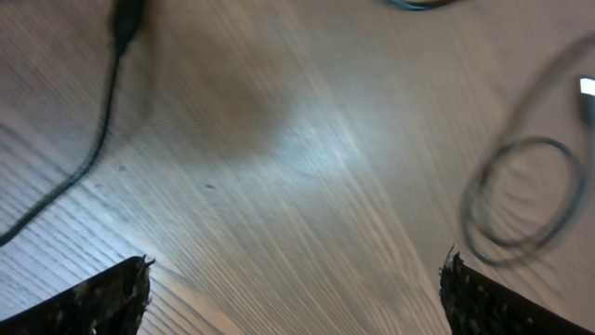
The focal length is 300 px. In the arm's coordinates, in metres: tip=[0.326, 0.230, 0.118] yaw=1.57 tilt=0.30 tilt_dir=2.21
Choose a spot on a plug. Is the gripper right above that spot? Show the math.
Plug: at (131, 13)
Spot straight below the gripper: (254, 167)
Error right in the picture: about -0.067 m
Error up in the picture: about 0.095 m
Picture right, in the arm's axes = (cos(yaw), sin(yaw)) = (cos(1.57), sin(1.57)) = (0.001, 1.000)
Picture up, in the arm's axes = (-sin(yaw), cos(yaw)) = (-1.000, 0.001)
Move = error right * picture right + error up * picture up = -0.067 * (0.001, 1.000) + 0.095 * (-1.000, 0.001) = (-0.095, -0.067) m
Goal = tip + move = (0.326, 0.230) + (-0.095, -0.067) = (0.231, 0.163) m
Length of the move = sqrt((-0.095)^2 + (-0.067)^2) = 0.116 m
Lined up (within 0.02 m)? 0.116 >= 0.02, so no
